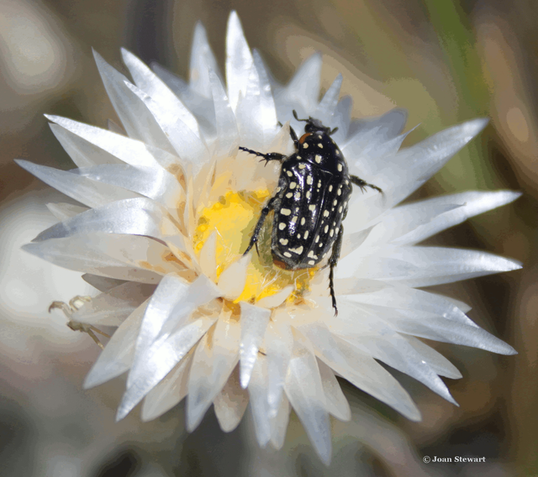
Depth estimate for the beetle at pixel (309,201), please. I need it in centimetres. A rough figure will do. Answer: 4
